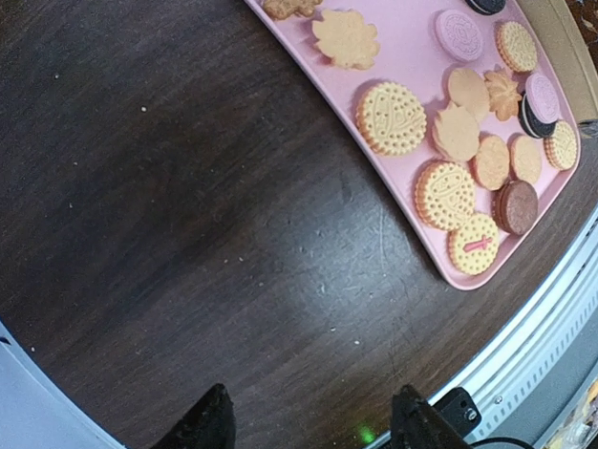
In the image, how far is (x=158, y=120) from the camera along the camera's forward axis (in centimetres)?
17.3

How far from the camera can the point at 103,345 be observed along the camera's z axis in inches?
7.08

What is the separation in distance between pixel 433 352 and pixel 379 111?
0.624ft

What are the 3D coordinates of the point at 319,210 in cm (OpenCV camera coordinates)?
(1.3, -0.9, 19.9)

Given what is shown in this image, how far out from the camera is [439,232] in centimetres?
21.4

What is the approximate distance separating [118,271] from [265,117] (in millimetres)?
131

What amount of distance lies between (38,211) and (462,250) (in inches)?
11.58

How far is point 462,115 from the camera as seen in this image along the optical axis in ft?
0.63

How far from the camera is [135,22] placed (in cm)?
16.0

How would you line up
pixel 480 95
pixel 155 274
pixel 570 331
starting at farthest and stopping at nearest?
pixel 570 331, pixel 480 95, pixel 155 274

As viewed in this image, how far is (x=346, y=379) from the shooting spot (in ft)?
0.72

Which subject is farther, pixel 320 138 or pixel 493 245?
pixel 493 245

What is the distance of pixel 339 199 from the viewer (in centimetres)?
20.1

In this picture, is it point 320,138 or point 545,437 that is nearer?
point 320,138

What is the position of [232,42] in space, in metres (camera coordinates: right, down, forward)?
(-0.042, -0.113, 0.175)

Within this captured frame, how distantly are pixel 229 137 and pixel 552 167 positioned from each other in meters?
0.28

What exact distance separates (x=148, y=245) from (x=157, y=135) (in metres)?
0.07

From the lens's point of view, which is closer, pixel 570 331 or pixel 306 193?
pixel 306 193

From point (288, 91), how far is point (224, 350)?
0.17 meters

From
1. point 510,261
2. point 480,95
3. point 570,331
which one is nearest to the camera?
point 480,95

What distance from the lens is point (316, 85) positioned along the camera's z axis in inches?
7.06

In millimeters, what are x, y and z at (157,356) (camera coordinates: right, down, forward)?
(-95, 87, 188)

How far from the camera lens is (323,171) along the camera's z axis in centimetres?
19.7
